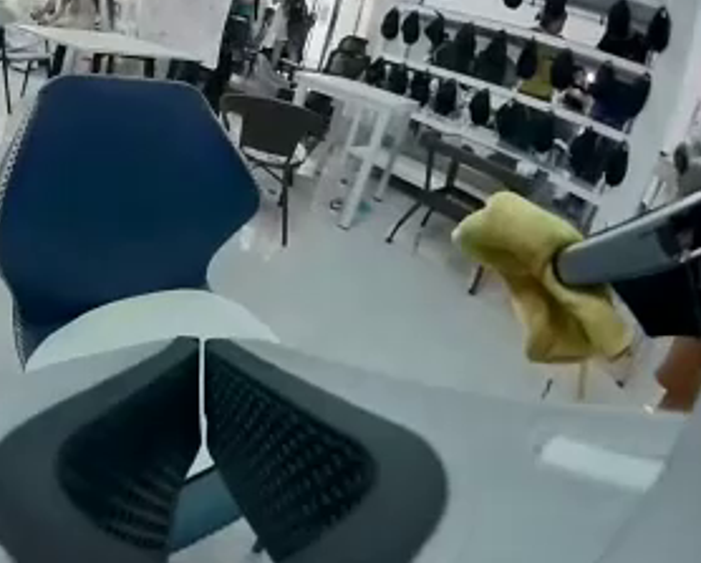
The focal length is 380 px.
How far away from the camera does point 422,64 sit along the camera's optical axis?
108.19 inches

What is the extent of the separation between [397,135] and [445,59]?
72.8 cm

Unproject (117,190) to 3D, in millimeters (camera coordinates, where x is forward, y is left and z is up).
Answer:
(473, 334, 119)

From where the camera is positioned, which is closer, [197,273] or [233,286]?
[197,273]

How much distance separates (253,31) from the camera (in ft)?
6.439

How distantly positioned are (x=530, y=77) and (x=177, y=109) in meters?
2.715

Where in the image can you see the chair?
(127, 210)

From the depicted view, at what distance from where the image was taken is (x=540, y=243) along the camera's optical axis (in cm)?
26.7

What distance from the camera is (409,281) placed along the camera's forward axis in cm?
206.3

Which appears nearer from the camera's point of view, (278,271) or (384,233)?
(278,271)

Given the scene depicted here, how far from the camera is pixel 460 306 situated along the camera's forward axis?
204.5 cm

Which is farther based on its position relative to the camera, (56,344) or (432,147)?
(432,147)

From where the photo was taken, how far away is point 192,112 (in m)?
0.552

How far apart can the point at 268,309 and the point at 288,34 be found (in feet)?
14.338

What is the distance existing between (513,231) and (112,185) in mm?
497

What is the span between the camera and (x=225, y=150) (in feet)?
2.008

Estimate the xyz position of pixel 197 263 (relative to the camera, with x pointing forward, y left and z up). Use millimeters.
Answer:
(692, 282, 24)

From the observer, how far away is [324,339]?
146.9 centimetres
